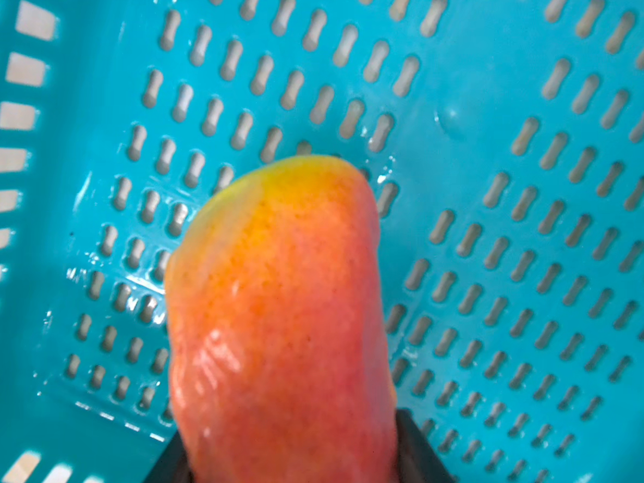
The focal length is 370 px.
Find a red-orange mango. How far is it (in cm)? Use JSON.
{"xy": [277, 311], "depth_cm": 6.8}
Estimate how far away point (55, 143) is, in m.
0.10
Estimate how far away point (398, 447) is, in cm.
8.0
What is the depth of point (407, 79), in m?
0.10
